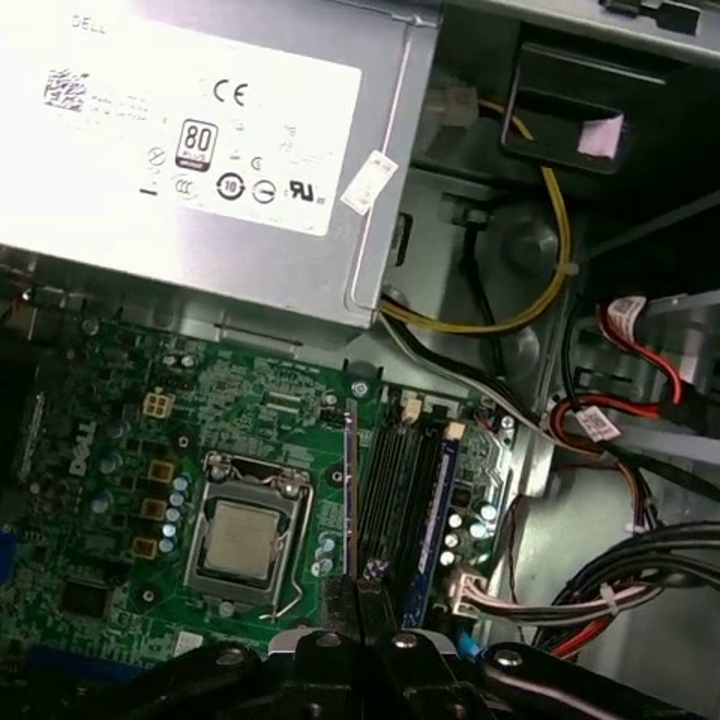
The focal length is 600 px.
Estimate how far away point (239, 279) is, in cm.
14.4
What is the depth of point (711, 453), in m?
0.17
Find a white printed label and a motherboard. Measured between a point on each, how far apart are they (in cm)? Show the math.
White printed label: at (597, 426), depth: about 21.6 cm
Motherboard: at (177, 518), depth: about 27.5 cm
Gap across the image: about 17.5 cm
Depth gap = 27.5 - 21.6 = 5.9 cm
Straight-line distance = sqrt(gap across the image^2 + depth gap^2) = sqrt(17.5^2 + 5.9^2) = 18.5 cm
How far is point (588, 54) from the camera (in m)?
0.15
